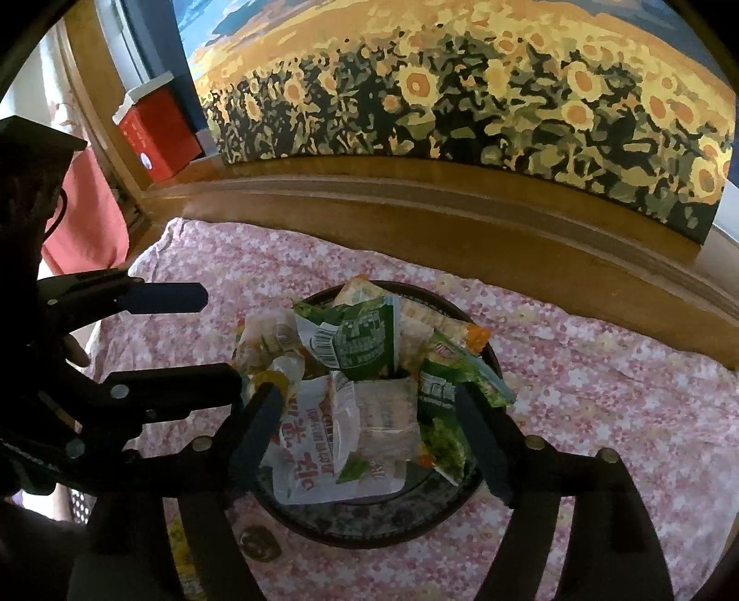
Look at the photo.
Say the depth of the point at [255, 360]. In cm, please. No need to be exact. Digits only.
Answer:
17
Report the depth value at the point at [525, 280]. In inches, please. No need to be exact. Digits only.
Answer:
6
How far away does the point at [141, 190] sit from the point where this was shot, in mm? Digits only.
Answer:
463
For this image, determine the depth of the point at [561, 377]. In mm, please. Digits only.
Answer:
142
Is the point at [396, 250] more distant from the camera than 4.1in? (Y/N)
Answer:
Y
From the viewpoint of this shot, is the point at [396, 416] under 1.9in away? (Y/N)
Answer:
N
